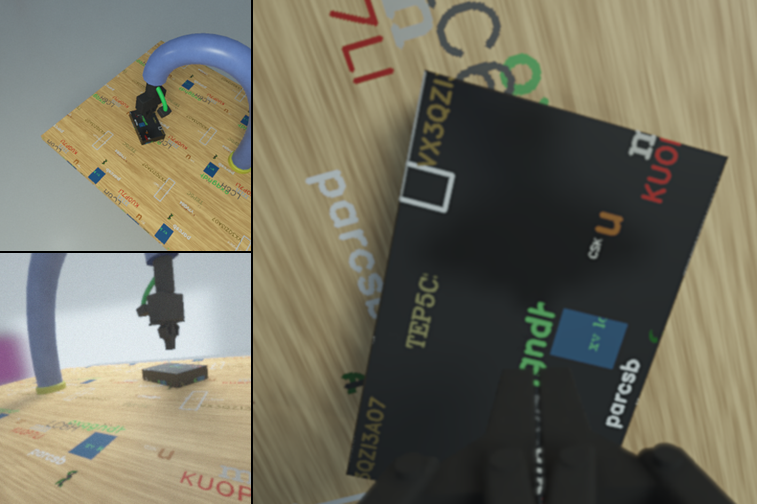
Prompt: Find the distance between the box located at [523, 267] and the camera.
A. 41 millimetres
B. 77 millimetres
C. 144 millimetres
D. 22 millimetres
Response: C

Prompt: Quick check: how far is the box located at [523, 267] from point [633, 230]?
A. 82 millimetres
B. 55 millimetres
C. 24 millimetres
D. 37 millimetres
Response: D

Prompt: Which lies at the greater depth: point [747, 464] or point [615, 39]?
A. point [747, 464]
B. point [615, 39]
Response: A

